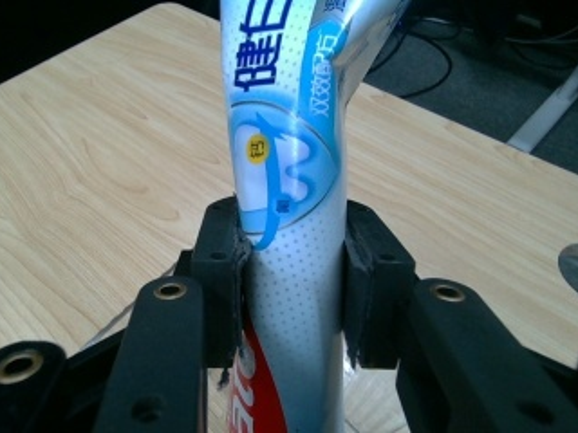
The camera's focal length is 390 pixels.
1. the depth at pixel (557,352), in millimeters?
250 mm
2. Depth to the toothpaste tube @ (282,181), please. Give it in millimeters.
84 mm
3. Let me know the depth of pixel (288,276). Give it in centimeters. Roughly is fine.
9 cm
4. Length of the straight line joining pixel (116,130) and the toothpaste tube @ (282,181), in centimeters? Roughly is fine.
32 cm
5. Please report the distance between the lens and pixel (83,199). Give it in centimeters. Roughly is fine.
31 cm
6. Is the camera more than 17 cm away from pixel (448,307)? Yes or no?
no
